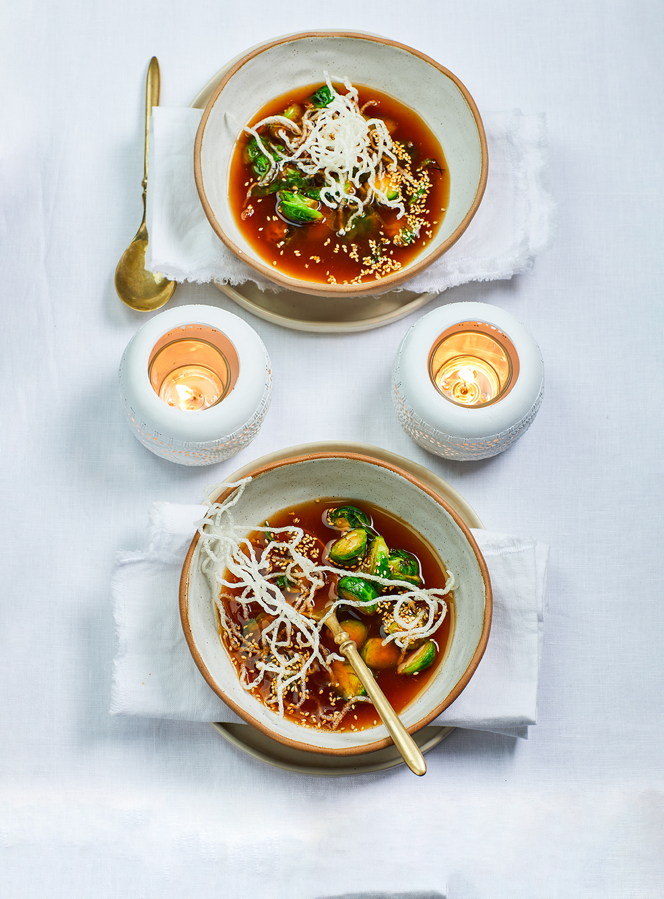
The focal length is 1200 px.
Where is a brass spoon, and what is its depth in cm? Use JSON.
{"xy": [135, 254], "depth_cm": 87.4}
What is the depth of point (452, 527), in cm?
79.5
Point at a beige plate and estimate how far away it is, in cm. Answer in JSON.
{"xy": [368, 759], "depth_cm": 82.8}
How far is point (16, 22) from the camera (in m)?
0.914
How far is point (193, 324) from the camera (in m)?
0.817
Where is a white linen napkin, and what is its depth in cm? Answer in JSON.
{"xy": [190, 697], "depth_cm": 82.6}
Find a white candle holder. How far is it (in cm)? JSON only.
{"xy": [226, 377], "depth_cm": 84.2}
